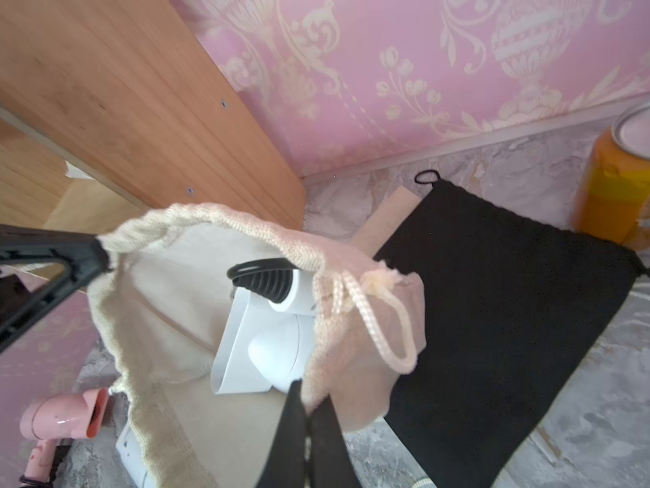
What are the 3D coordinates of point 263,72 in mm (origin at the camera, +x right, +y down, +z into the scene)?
(-88, -224, 374)

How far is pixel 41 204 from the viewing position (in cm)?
43.2

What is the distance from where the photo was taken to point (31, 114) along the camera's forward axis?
6.22 inches

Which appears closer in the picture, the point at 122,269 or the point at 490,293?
the point at 122,269

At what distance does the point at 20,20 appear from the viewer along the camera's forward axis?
15.8 centimetres

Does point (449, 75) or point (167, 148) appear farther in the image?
point (449, 75)

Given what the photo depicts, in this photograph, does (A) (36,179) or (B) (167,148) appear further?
(A) (36,179)

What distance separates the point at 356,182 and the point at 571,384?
33.2cm

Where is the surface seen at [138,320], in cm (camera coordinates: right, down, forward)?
(-10.6, 4.0, 14.7)

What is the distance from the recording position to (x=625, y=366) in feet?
0.788

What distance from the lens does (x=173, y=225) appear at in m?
0.119

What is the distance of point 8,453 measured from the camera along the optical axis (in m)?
0.495

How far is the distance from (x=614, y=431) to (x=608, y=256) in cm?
12.7

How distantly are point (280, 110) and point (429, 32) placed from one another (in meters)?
0.219

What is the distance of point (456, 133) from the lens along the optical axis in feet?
1.377

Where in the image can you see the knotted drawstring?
[378, 330]

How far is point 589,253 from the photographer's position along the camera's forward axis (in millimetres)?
262

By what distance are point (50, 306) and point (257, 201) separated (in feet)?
0.849
